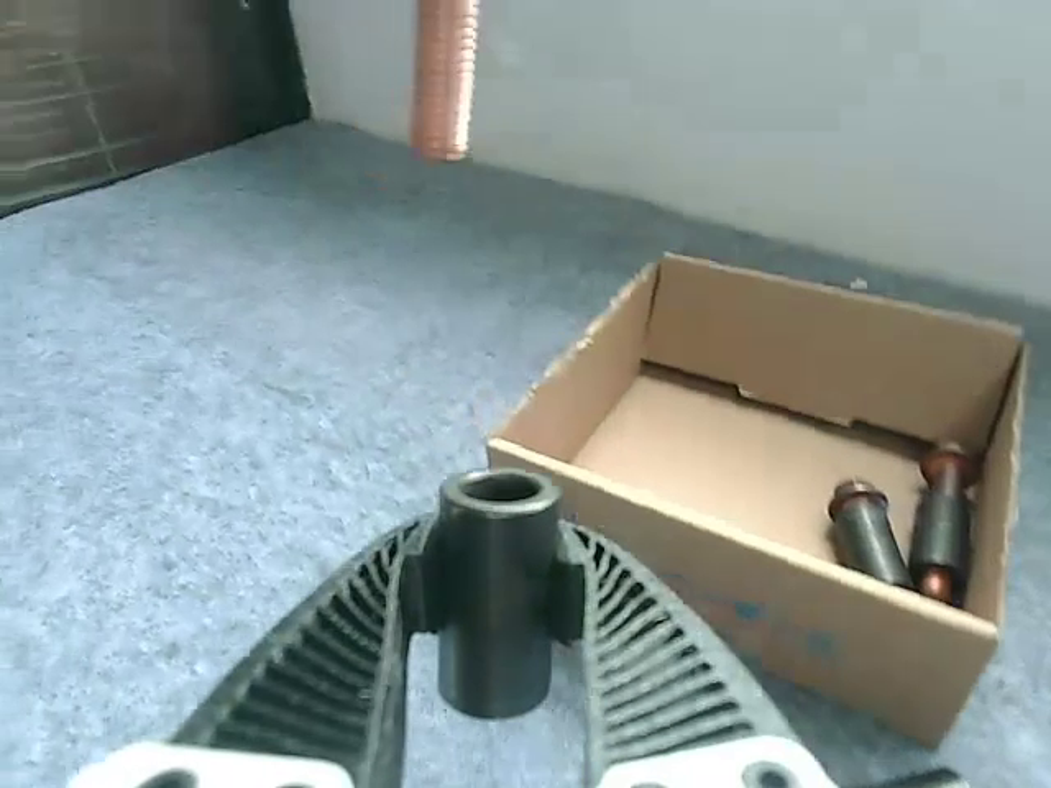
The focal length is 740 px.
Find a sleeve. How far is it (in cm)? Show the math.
Pixel: (495, 609)
Edges: (491, 470), (491, 718)
Size in the image = 718 - 470 = 248 px
Real size ≈ 3.8 cm
Depth = focal length · real size / size in the image = 740 · 3.8 / 248 = 11.3 cm
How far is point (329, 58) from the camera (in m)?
0.67
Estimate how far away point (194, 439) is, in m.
0.34
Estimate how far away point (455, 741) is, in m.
0.22
